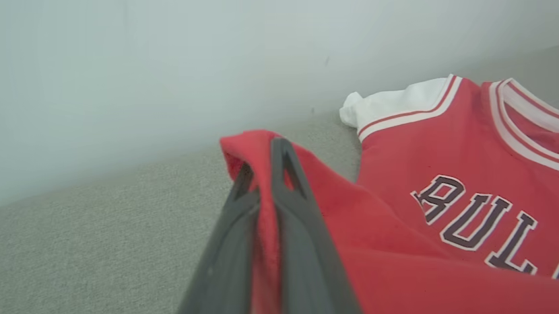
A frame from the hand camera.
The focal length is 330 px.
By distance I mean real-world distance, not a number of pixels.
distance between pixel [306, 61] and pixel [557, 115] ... 31.1 cm.
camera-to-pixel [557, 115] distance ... 30.8 cm.
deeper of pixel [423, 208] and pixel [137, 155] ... Pixel [137, 155].
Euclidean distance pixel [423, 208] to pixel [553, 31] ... 67.7 cm.
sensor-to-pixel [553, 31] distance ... 65.8 cm.
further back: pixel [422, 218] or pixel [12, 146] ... Pixel [12, 146].
